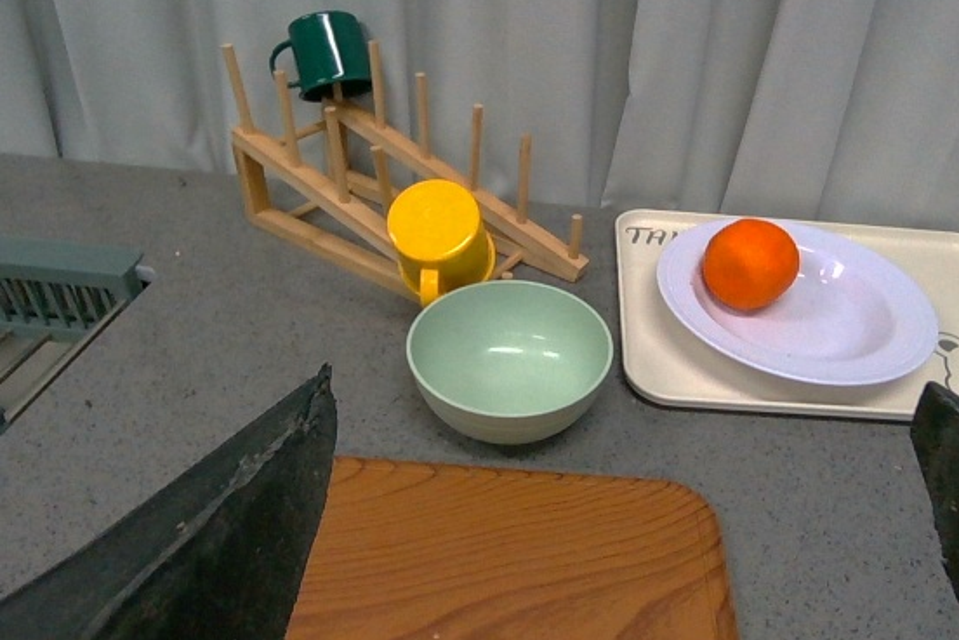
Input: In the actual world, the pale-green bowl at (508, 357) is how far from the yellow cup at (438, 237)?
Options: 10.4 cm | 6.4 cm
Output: 10.4 cm
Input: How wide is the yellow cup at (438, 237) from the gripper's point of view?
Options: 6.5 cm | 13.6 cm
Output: 6.5 cm
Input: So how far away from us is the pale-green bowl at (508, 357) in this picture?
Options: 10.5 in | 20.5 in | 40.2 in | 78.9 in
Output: 20.5 in
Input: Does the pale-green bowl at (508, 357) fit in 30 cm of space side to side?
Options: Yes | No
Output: Yes
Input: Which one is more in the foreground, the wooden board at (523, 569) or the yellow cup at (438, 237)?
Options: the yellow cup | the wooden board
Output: the wooden board
